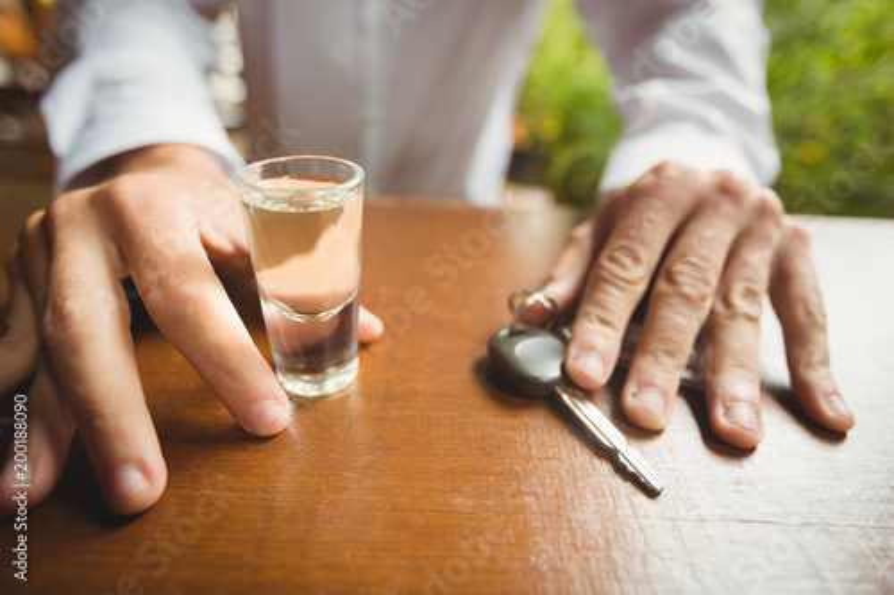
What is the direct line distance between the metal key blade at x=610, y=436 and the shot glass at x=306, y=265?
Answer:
9.9 cm
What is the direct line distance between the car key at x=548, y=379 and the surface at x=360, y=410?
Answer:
5.8 cm
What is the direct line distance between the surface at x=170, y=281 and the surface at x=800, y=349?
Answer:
20.0 cm
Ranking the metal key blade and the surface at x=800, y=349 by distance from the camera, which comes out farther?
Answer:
the surface at x=800, y=349
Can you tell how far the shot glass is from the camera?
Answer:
17.2 cm
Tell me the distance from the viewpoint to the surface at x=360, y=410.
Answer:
18.3 cm
